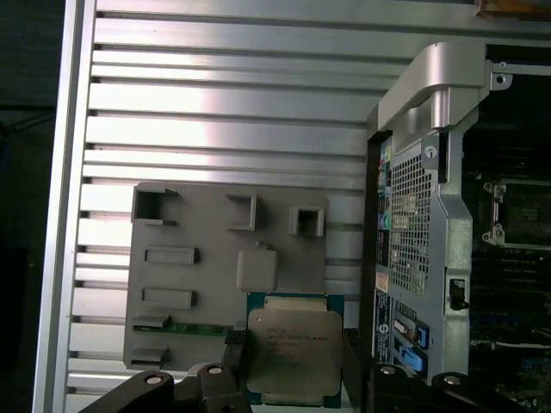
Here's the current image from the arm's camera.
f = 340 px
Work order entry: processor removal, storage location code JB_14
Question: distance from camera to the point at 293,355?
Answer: 15.3 cm

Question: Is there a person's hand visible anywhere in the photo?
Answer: No, there is no human hand in view.

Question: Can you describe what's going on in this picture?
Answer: A robot gripper is holding a square processor chip with a metal lid above a grooved, silvery work surface. A grey holder with raised slots and pockets sits on the surface, and an open computer case stands to the right.

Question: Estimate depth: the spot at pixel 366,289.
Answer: 37.1 cm

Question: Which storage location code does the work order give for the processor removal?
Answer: JB_14

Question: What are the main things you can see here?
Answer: Processor chip, gripper fingers, grey slotted holder, open computer case, grooved metal surface

